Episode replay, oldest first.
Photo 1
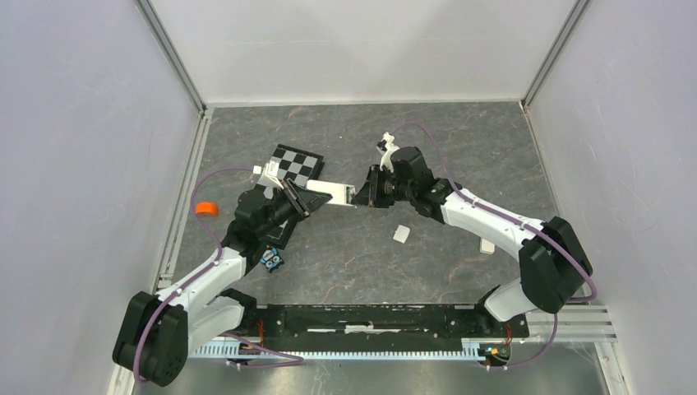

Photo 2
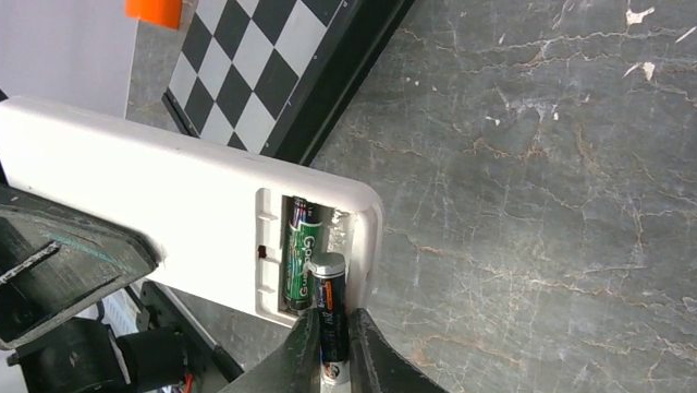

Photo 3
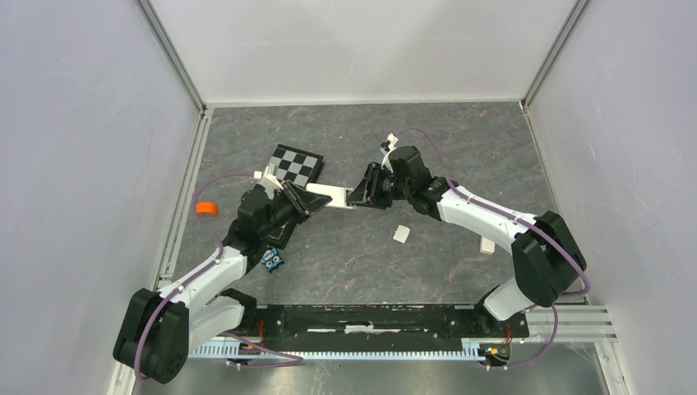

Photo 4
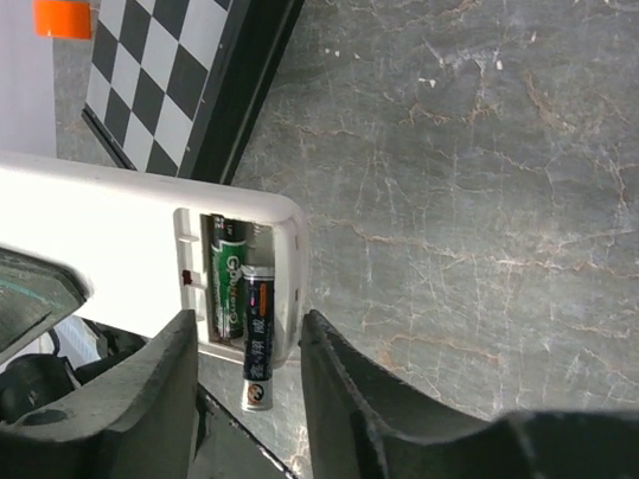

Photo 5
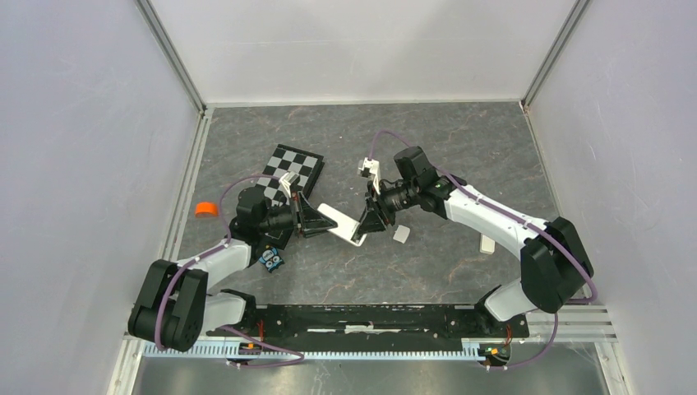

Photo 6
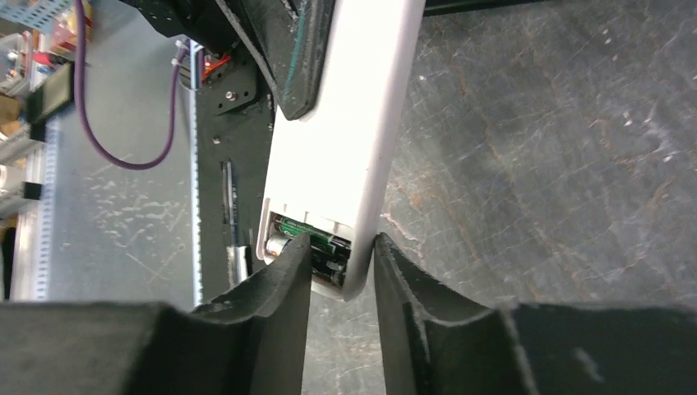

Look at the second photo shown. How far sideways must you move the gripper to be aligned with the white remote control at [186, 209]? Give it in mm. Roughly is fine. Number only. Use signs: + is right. -45
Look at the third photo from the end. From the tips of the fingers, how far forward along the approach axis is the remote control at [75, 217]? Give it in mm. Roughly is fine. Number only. 27
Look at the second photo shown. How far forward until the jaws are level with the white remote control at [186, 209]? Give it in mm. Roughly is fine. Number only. 21
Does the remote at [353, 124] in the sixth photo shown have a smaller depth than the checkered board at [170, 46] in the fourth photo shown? yep
